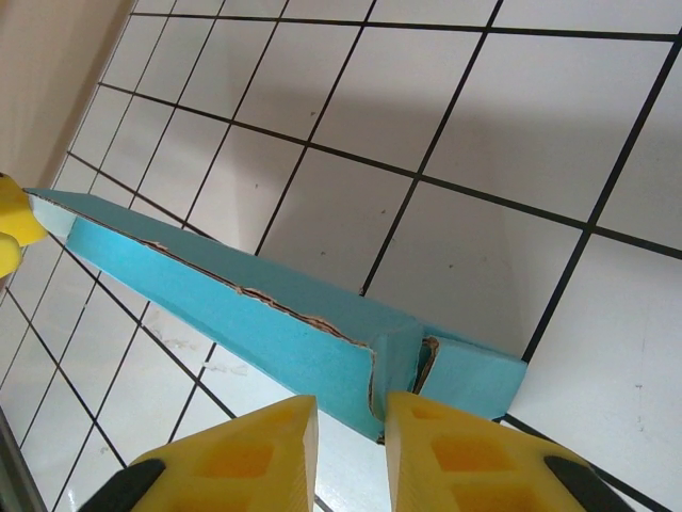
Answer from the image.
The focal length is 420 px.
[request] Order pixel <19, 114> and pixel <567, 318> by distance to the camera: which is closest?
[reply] Pixel <567, 318>.
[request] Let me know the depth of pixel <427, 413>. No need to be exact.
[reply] 0.08 m.
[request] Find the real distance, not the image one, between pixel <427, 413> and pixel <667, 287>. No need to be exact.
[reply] 0.16 m.
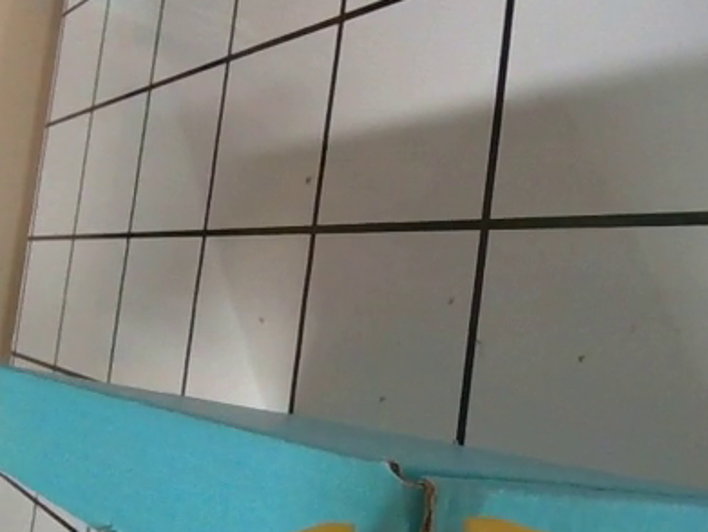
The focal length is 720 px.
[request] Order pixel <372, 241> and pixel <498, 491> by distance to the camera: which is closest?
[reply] Pixel <498, 491>.
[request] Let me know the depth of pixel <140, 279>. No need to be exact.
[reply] 0.46 m.
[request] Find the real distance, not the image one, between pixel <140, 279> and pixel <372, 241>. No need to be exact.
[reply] 0.22 m.
